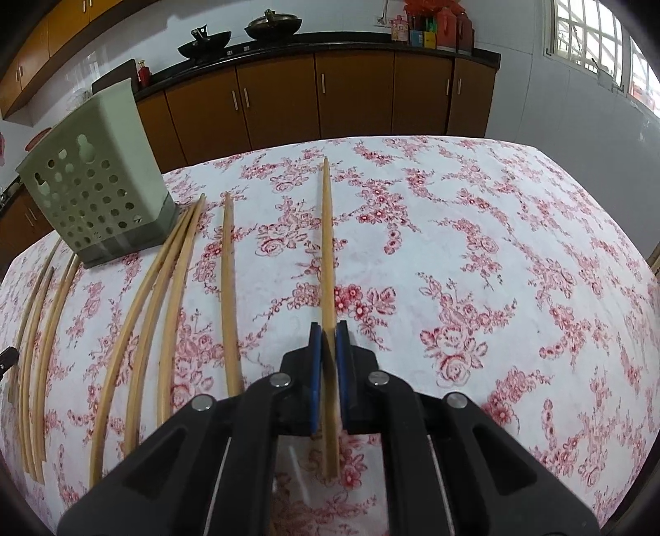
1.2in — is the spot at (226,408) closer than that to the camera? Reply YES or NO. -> NO.
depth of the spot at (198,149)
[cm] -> Around 111.9cm.
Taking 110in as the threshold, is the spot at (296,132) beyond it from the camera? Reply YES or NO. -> NO.
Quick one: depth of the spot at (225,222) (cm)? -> Around 19.5cm.
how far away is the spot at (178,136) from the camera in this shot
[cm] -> Around 102.5cm.
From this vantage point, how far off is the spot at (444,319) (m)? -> Around 0.133m.
